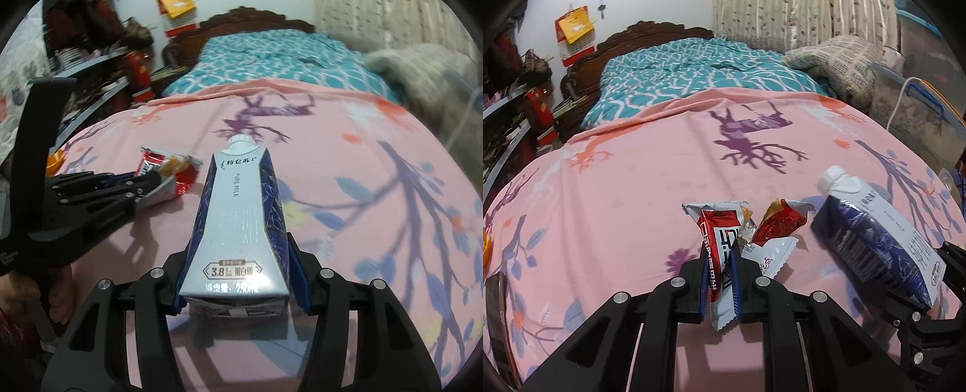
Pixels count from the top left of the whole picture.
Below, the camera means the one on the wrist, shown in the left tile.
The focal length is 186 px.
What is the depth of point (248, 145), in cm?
14.3
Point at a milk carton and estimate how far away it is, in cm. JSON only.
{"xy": [238, 217], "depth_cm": 9.1}
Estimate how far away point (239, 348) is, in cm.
8.9
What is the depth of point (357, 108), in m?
0.333
